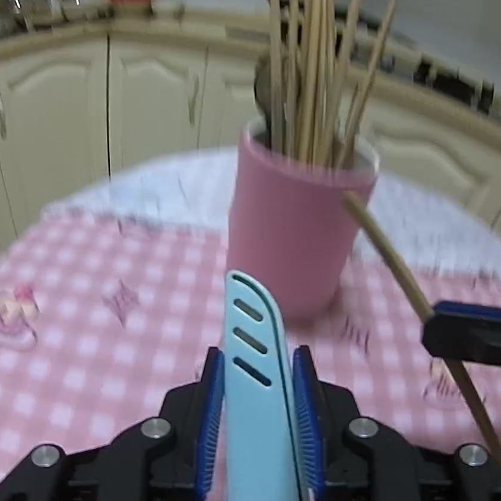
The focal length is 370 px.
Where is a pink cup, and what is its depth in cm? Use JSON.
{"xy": [294, 232], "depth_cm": 19.4}
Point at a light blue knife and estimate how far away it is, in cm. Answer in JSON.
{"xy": [268, 492], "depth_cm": 10.0}
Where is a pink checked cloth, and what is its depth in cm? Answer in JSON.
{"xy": [96, 315], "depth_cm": 21.9}
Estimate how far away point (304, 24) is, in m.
0.214
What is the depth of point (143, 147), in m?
1.128
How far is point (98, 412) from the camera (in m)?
0.171
